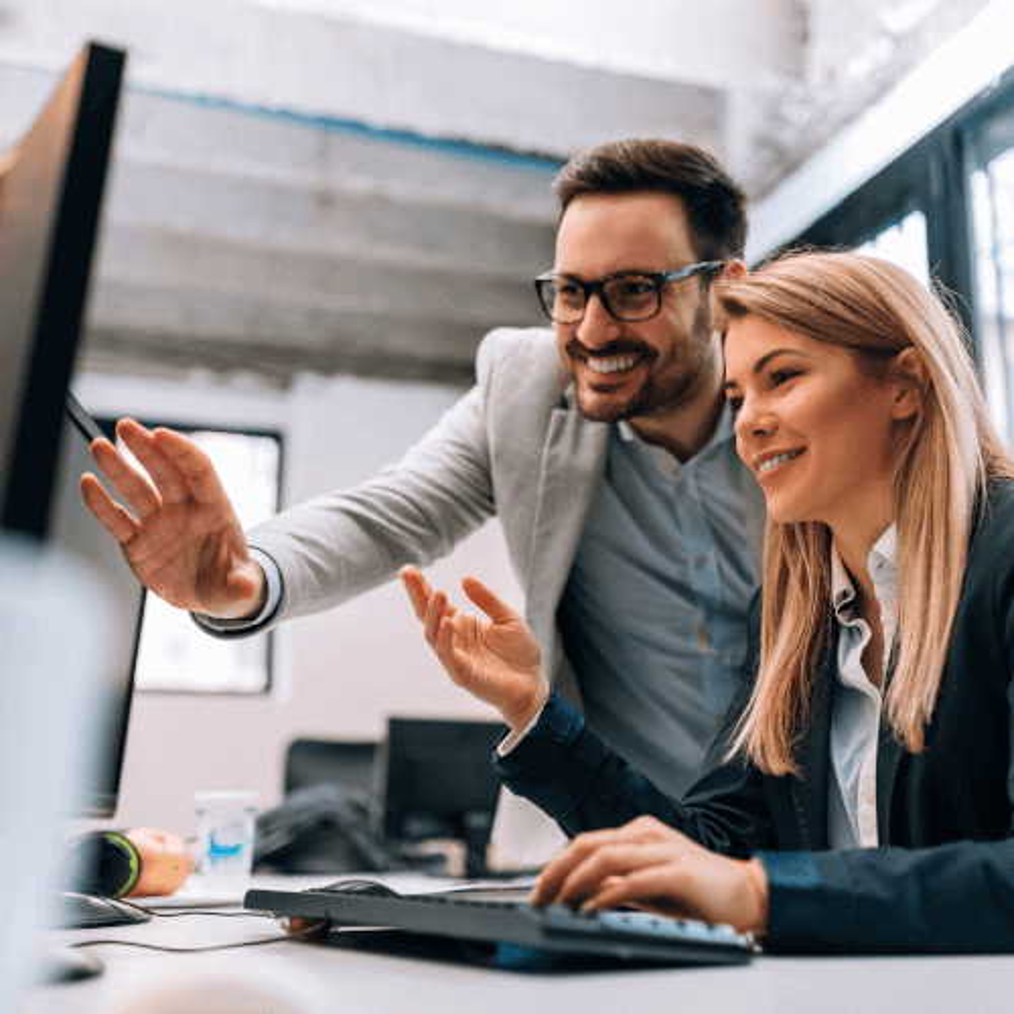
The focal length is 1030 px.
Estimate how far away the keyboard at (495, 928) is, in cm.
59.2
